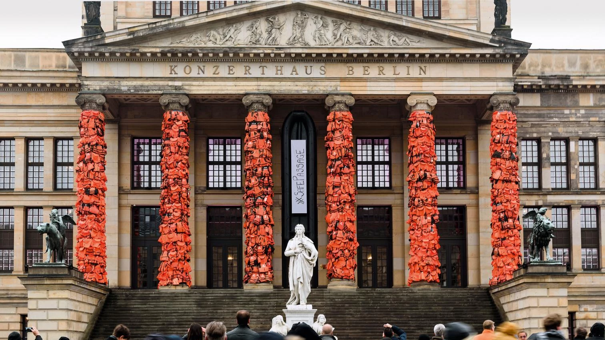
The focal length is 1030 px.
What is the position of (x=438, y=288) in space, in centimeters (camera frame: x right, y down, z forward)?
(638, 554, 4828)

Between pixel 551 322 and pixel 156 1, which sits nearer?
pixel 551 322

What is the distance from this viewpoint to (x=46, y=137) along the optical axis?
55.5 metres

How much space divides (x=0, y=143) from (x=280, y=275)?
16814 millimetres

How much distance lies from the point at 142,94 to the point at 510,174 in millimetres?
18233

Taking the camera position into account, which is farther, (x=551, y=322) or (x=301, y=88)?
(x=301, y=88)

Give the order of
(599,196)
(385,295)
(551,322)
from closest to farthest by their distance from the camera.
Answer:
(551,322) < (385,295) < (599,196)

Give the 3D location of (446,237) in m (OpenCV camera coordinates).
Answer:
(7.68, 3.61, 54.88)

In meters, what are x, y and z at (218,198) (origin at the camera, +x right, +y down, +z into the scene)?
(-4.44, 1.52, 54.62)

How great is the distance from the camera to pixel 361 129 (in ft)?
181

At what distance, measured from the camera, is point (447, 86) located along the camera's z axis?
50531 millimetres

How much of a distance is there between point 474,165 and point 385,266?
7.23 metres

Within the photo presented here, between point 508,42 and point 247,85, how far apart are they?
1281 cm

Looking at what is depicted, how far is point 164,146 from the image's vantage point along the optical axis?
4978 cm

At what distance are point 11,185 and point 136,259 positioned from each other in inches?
318

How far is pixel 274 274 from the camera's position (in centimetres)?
5397

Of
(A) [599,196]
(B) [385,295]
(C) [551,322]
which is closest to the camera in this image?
(C) [551,322]

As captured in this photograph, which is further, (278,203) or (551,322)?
(278,203)

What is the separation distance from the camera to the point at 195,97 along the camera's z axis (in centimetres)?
5144

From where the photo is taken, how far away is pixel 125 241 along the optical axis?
177ft

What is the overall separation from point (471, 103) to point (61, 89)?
21938 mm

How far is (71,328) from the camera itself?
42938 mm

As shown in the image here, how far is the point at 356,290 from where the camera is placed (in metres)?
47.8
